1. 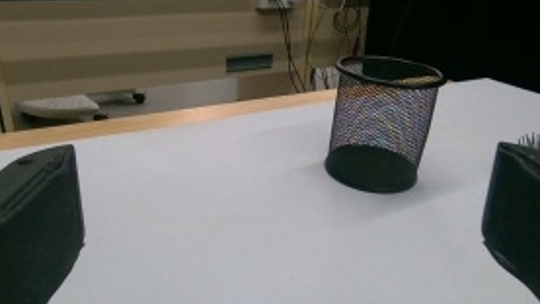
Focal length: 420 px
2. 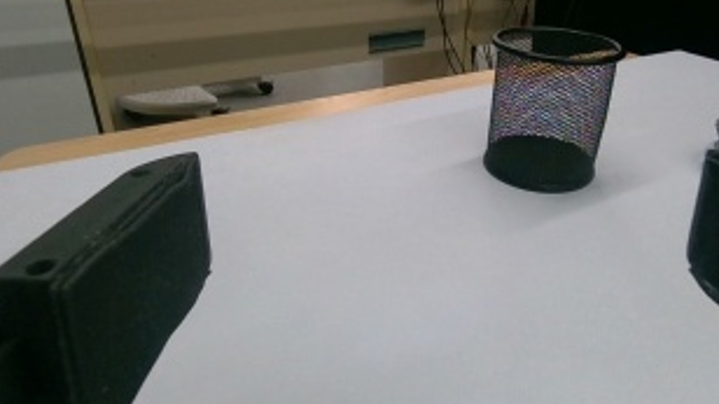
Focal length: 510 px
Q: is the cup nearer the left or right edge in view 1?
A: right
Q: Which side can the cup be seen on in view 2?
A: right
